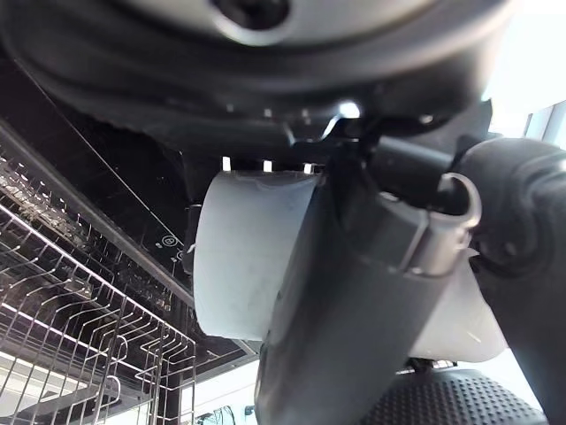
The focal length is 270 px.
> How far is the spot at pixel (500, 283) from where the picture was taken?
7.0 cm
> Could you figure out which of the spot at pixel (499, 295) and the spot at pixel (118, 280) is farther away?
The spot at pixel (118, 280)
> How far is the spot at pixel (271, 228) from me, looking through this camera?
9.1 cm
> I'd like the distance from the camera to the spot at pixel (346, 304).
6.1 cm
